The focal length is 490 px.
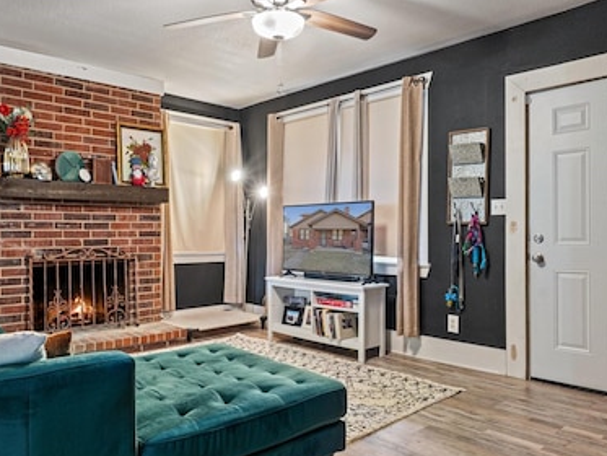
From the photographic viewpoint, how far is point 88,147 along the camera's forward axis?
14.5ft

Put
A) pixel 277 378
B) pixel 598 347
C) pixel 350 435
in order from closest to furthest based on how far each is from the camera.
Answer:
pixel 277 378 → pixel 350 435 → pixel 598 347

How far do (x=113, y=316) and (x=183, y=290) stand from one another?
1057mm

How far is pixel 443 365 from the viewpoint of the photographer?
3.87 m

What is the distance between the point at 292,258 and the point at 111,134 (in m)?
2.03

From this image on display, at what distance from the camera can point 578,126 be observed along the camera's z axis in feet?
10.9

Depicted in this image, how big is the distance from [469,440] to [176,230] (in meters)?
3.84

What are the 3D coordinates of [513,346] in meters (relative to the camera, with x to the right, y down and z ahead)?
(1.51, 0.85, 3.55)

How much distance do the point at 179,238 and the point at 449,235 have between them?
2.95 metres

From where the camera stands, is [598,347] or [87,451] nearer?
[87,451]

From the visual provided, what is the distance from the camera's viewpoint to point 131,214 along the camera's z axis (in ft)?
15.4

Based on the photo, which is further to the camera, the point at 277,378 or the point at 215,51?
the point at 215,51

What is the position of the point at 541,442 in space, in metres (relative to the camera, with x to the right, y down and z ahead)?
(1.20, 1.08, 2.47)

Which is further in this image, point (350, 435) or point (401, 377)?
point (401, 377)

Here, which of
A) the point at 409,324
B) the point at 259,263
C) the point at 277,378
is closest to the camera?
the point at 277,378

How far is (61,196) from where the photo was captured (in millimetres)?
4138

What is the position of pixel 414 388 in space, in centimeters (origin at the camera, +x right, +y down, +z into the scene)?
(74, 107, 328)

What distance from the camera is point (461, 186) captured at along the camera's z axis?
3867mm

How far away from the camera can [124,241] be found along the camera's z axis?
464cm

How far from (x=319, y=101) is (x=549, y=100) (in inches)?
87.6

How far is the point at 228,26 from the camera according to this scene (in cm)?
362

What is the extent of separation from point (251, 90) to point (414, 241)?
2461mm

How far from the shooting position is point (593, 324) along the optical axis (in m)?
3.23
